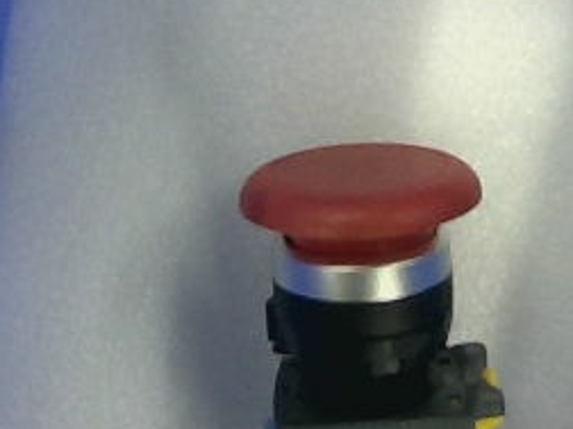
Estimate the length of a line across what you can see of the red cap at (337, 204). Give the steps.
Physical size ≈ 3.9 cm
Endpoints: (242, 204), (474, 204)
Size in pixels = 474 − 242 = 232 px
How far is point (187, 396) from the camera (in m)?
0.200
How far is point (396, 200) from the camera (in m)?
0.162
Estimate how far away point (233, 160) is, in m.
0.195
